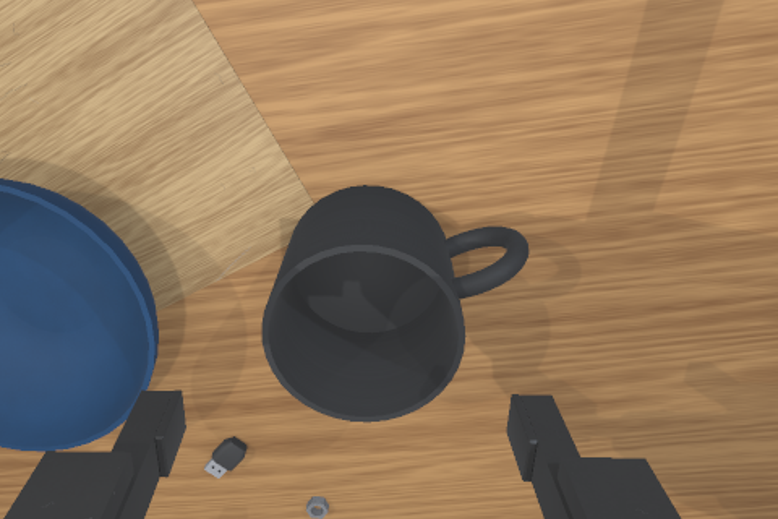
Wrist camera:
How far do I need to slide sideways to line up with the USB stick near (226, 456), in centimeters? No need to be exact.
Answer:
8 centimeters left.
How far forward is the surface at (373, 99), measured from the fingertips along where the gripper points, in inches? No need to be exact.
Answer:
7 inches or so.
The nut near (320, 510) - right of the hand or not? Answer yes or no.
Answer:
No
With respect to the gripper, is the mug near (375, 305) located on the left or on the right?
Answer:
Right, I think.
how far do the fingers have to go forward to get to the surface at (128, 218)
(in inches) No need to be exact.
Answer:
Approximately 8 inches.
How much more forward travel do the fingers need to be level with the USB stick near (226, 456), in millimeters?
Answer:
Around 180 millimeters to go.
